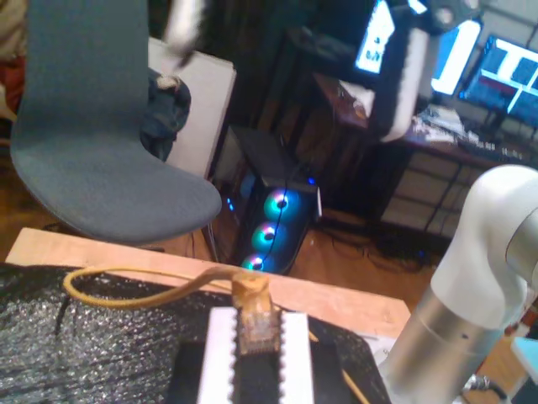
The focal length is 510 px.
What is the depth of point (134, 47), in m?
1.348
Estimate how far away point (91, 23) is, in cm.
120.7
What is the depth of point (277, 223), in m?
1.677
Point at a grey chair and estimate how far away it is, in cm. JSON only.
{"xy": [100, 152], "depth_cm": 145.8}
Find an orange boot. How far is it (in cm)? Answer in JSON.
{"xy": [250, 291], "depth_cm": 13.5}
